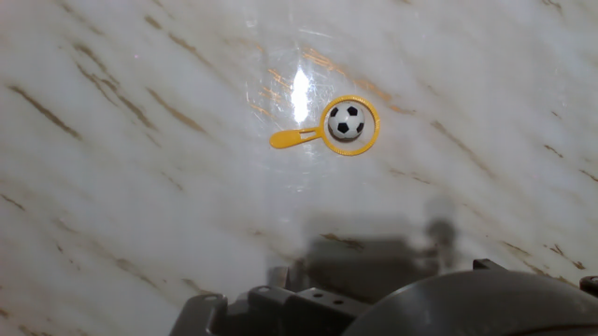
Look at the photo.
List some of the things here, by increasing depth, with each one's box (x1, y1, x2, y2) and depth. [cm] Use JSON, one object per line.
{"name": "small soccer ball", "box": [328, 102, 364, 140], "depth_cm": 39.2}
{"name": "yellow plastic bubble wand", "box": [270, 95, 379, 156], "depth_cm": 42.6}

